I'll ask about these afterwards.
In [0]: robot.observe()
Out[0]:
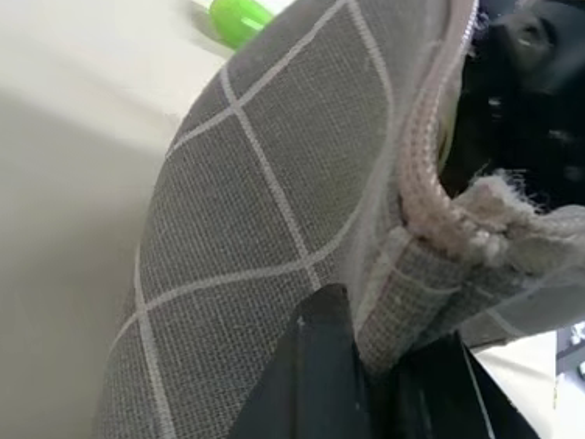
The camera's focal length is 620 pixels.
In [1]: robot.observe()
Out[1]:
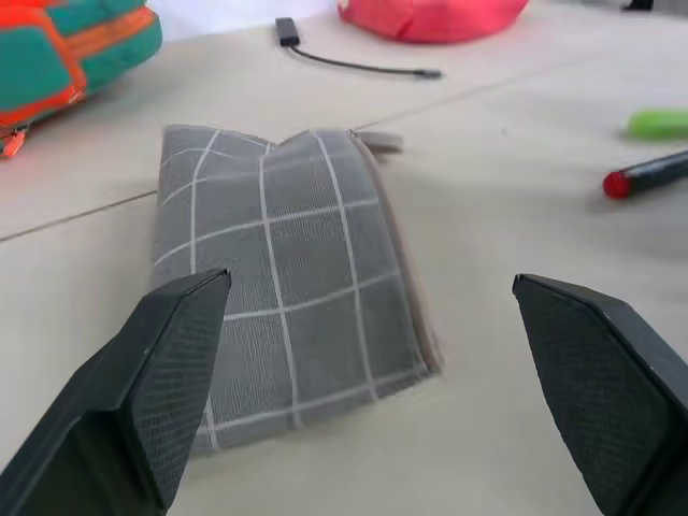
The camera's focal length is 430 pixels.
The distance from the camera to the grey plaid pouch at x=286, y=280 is 169 millimeters.
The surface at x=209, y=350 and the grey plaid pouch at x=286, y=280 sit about 83 millimeters from each other.
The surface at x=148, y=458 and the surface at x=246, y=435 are 88 millimeters apart.
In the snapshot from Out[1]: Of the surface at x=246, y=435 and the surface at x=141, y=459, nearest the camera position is the surface at x=141, y=459.
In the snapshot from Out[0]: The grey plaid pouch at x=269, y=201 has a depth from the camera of 127 millimeters.
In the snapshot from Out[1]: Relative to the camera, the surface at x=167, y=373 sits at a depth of 67 millimeters.
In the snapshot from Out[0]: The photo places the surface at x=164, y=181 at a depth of 148 millimeters.
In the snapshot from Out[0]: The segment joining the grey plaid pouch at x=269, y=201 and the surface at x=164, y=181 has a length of 34 millimeters.
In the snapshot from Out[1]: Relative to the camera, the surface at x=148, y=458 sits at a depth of 62 millimeters.
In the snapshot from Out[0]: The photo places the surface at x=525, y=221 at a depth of 61 millimeters.
